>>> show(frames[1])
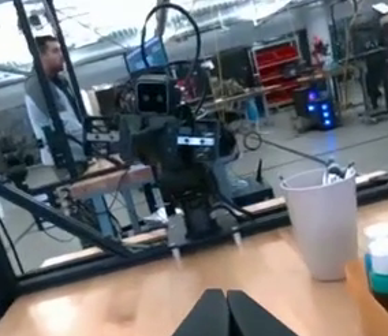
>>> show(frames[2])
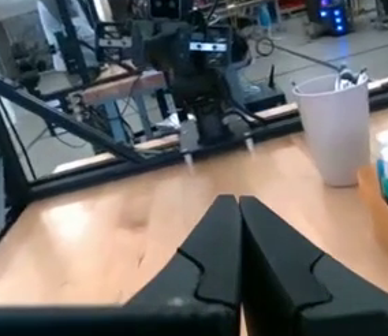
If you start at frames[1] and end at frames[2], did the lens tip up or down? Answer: down
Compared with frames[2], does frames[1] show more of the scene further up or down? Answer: up
